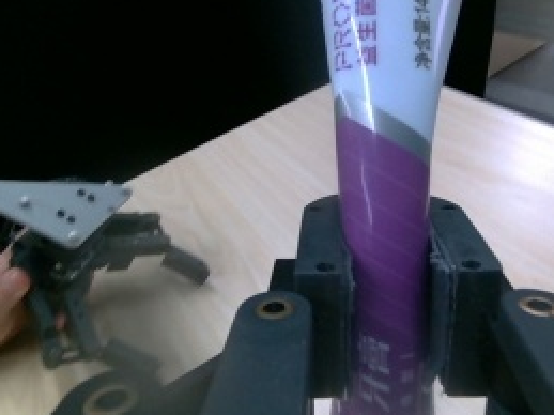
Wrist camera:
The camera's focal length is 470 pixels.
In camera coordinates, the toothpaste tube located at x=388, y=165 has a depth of 7.6 centimeters.
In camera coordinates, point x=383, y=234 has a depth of 7.8 centimeters.
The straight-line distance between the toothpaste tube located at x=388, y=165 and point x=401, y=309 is 2.5 centimeters.
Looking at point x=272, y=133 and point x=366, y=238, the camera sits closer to point x=366, y=238.
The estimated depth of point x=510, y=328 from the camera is 6.3 centimeters.
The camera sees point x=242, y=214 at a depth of 48.3 centimeters.
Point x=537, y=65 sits 185.9 centimeters from the camera.
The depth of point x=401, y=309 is 7.9 centimeters.
